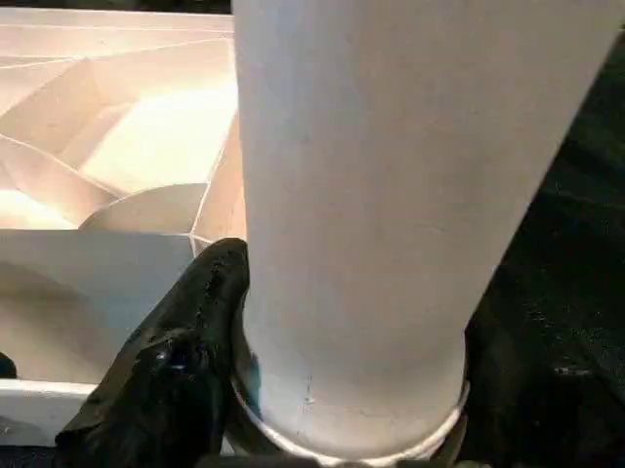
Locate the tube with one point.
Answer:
(391, 196)

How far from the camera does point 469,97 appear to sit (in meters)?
0.045

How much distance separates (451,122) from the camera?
0.153 feet
